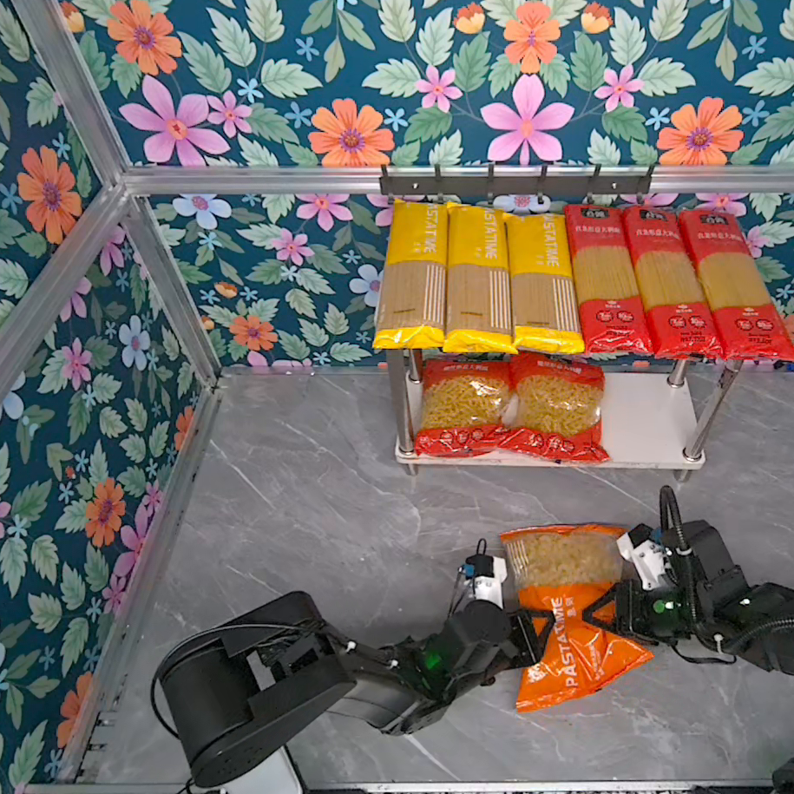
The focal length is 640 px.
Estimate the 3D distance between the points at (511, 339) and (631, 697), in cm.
50.4
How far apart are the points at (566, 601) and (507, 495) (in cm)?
23.1
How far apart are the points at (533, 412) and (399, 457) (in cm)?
22.9
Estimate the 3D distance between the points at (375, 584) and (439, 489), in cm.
19.2
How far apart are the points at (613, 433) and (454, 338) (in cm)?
40.1
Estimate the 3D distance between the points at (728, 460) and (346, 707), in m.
0.79
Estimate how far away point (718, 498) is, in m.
1.05
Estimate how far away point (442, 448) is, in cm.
99.1
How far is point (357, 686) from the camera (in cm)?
55.0
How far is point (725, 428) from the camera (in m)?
1.15
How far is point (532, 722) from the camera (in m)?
0.84
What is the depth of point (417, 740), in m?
0.82
